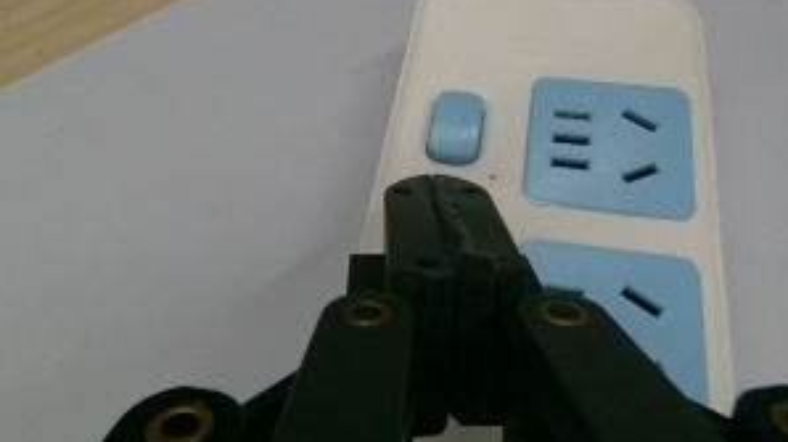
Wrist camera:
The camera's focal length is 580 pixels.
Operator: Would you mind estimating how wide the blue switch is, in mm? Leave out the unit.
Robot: 12
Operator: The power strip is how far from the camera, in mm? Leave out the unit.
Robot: 138
